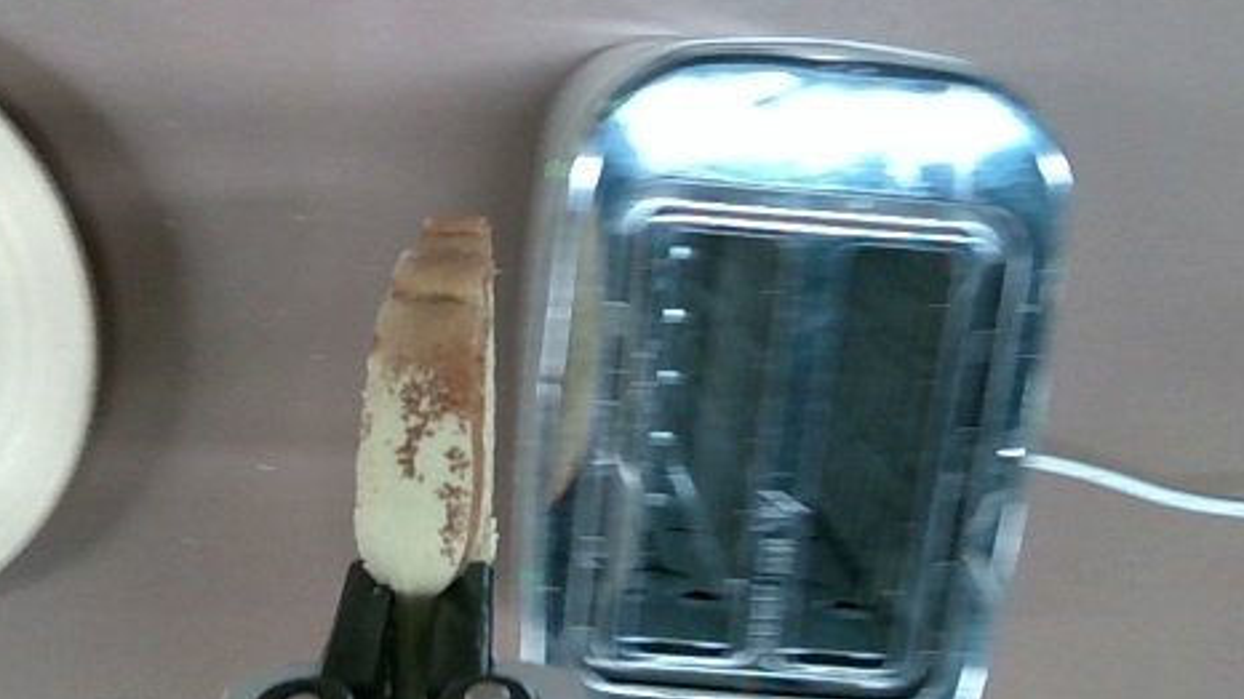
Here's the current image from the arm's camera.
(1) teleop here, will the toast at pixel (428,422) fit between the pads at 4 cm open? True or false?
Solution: True
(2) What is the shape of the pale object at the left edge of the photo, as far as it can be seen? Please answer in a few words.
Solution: Round, with a curved edge
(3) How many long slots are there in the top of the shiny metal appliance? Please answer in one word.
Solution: Two
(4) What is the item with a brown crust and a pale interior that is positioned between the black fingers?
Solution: It is a slice of bread.
